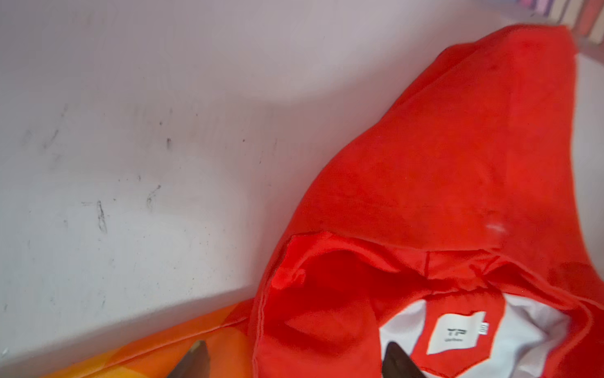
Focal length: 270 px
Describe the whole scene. A red piece of clothing with some white parts lies crumpled on a whitish surface that has a few dark scuff marks. Some orange fabric is at the lower left, and part of something with pastel stripes shows in the top right corner. Dark gripper tips are visible along the bottom edge.
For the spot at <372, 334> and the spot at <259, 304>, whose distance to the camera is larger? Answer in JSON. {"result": "spot at <372, 334>"}
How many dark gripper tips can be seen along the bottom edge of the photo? Two
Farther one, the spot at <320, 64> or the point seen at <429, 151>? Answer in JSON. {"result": "spot at <320, 64>"}
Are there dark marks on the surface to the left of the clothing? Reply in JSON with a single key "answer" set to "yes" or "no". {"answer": "yes"}
